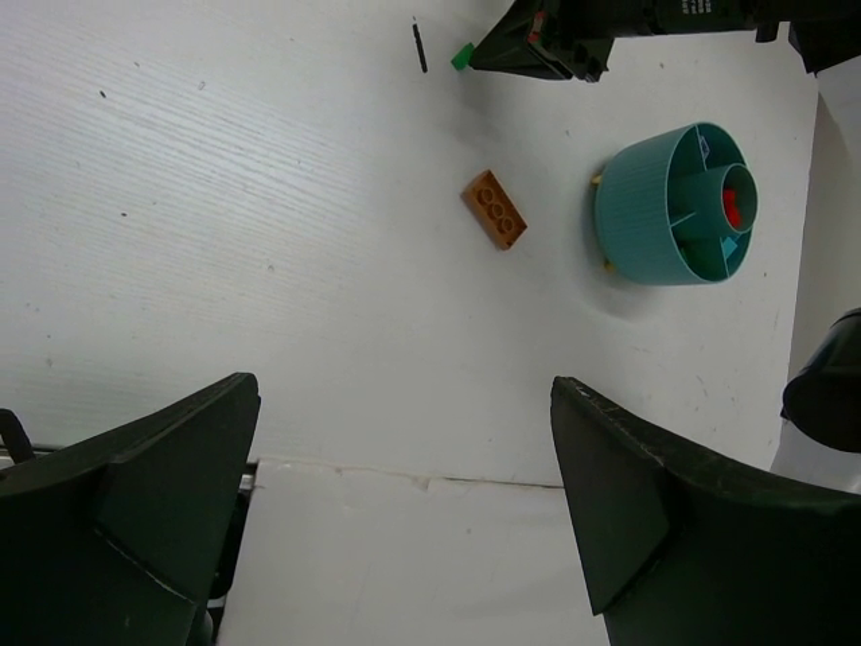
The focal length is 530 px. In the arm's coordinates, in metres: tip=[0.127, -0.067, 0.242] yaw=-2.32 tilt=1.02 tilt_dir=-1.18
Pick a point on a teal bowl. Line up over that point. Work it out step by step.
Teal bowl: at (667, 228)
Spot straight below the gripper: (212, 353)
Error right in the image: about 0.348 m
Error up in the image: about 0.103 m
Image right, in the arm's axes = (cos(yaw), sin(yaw)) = (cos(-2.32), sin(-2.32)) = (-0.681, -0.732)
Image up, in the arm's axes = (-sin(yaw), cos(yaw)) = (0.732, -0.681)
Move = error right * image right + error up * image up = 0.348 * (-0.681, -0.732) + 0.103 * (0.732, -0.681) = (-0.162, -0.325) m
Target = tip + move = (0.127, -0.067) + (-0.162, -0.325) = (-0.035, -0.392) m
Length of the move = sqrt((-0.162)^2 + (-0.325)^2) = 0.363 m
Lined up before moving (within 0.02 m)? 0.363 >= 0.02, so no
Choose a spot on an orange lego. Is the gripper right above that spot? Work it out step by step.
Orange lego: at (486, 198)
Spot straight below the gripper: (212, 353)
Error right in the image: about 0.222 m
Error up in the image: about 0.129 m
Image right, in the arm's axes = (cos(yaw), sin(yaw)) = (cos(-2.32), sin(-2.32)) = (-0.681, -0.732)
Image up, in the arm's axes = (-sin(yaw), cos(yaw)) = (0.732, -0.681)
Move = error right * image right + error up * image up = 0.222 * (-0.681, -0.732) + 0.129 * (0.732, -0.681) = (-0.057, -0.250) m
Target = tip + move = (0.127, -0.067) + (-0.057, -0.250) = (0.070, -0.317) m
Length of the move = sqrt((-0.057)^2 + (-0.250)^2) = 0.256 m
Lined up (within 0.02 m)? 0.256 >= 0.02, so no
